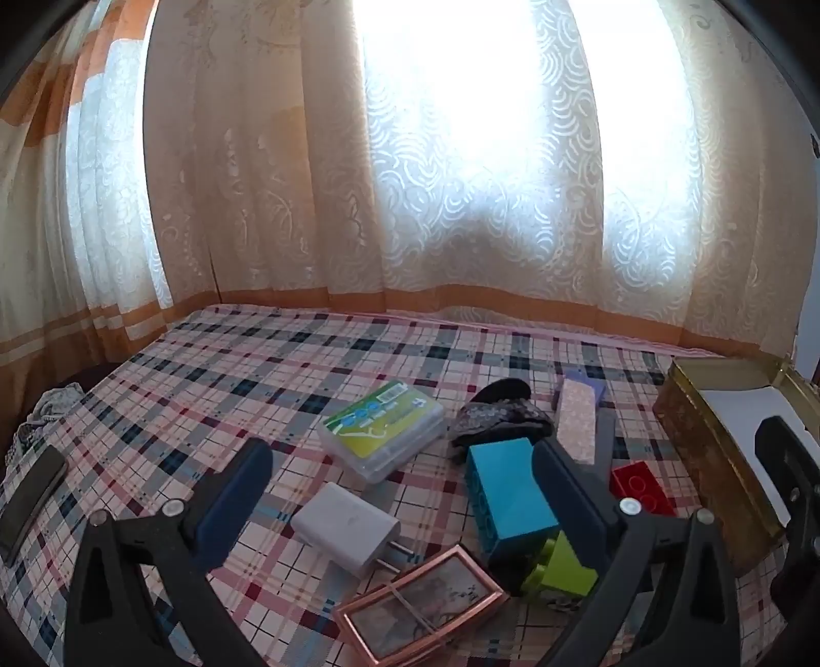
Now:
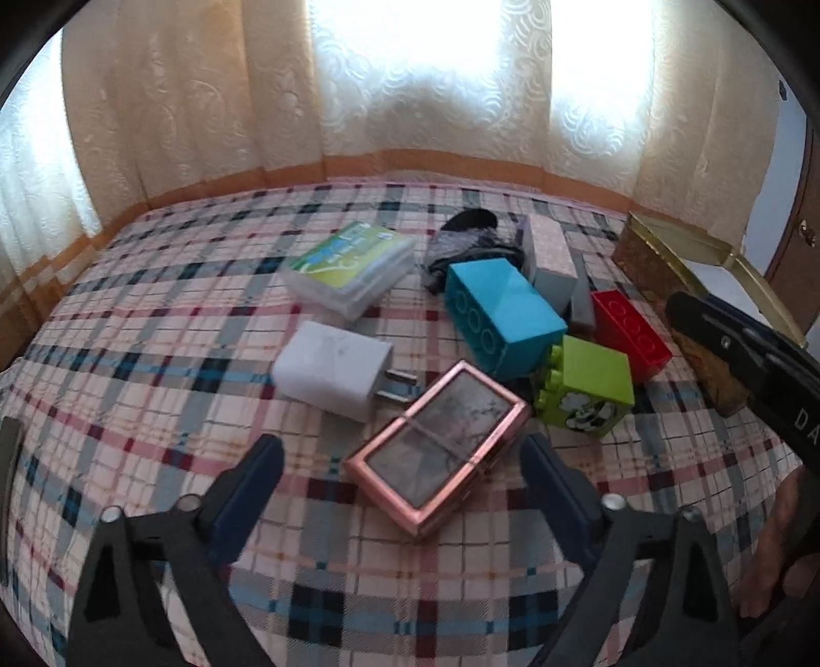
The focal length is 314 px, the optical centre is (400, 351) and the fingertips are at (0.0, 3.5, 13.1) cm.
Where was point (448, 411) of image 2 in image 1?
[431, 589]
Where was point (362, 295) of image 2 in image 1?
[385, 465]
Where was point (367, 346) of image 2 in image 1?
[375, 519]
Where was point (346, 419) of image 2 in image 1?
[347, 572]
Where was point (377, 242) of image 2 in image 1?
[410, 410]
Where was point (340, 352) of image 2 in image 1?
[350, 520]
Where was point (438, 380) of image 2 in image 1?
[431, 560]
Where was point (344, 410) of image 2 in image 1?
[346, 566]
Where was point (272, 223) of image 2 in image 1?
[326, 355]
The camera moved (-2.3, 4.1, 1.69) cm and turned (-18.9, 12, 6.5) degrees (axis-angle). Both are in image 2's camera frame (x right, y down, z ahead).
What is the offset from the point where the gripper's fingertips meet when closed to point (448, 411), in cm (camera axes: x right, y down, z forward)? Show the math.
Same point in image 1: (431, 589)
Lens distortion: too large to triangulate
Depth ≈ 12.6 cm
Right of the camera = (x - centre x) * depth / focal length = (448 - 400) * 12.6 / 314 = 1.9 cm
Down from the camera = (y - centre y) * depth / focal length = (411 - 351) * 12.6 / 314 = 2.4 cm
From the fingertips = (right, down, depth) - fingertips = (1.9, 2.4, 12.6) - (0.0, 3.5, 13.1) = (1.9, -1.1, -0.5) cm
Between the fingers? maybe
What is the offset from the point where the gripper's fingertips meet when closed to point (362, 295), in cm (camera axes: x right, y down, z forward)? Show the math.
Same point in image 1: (385, 465)
Lens distortion: too large to triangulate
Depth ≈ 17.0 cm
Right of the camera = (x - centre x) * depth / focal length = (362 - 400) * 17.0 / 314 = -2.1 cm
Down from the camera = (y - centre y) * depth / focal length = (295 - 351) * 17.0 / 314 = -3.0 cm
From the fingertips = (right, down, depth) - fingertips = (-2.1, -3.0, 17.0) - (0.0, 3.5, 13.1) = (-2.1, -6.5, 3.9) cm
Between the fingers? no
